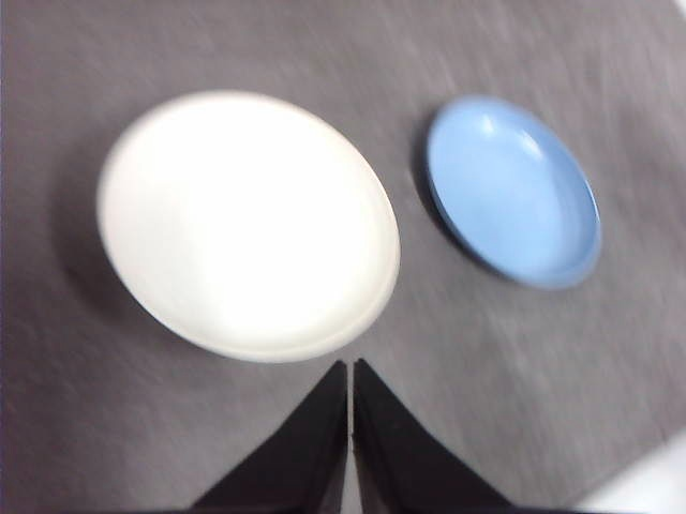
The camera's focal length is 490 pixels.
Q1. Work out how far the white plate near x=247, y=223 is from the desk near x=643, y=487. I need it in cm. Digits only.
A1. 39.7

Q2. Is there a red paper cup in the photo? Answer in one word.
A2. No

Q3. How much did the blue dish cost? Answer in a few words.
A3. The photo can't tell.

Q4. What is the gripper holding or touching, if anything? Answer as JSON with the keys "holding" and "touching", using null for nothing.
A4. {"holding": null, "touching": null}

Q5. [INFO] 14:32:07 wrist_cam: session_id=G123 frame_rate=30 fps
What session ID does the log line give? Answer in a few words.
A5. G123

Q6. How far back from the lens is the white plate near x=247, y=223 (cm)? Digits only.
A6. 35.1

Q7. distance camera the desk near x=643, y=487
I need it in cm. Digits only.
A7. 41.4

